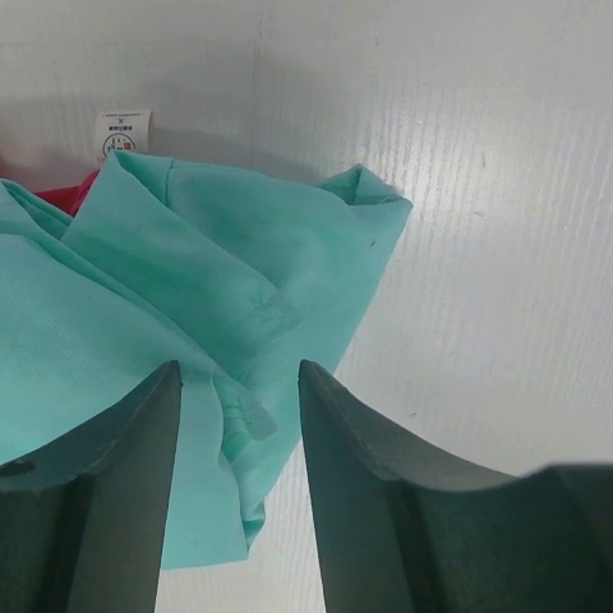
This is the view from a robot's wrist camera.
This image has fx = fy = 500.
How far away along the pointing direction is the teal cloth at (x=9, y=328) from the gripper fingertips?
20 mm
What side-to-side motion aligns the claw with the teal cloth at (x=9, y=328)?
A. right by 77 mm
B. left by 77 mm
B
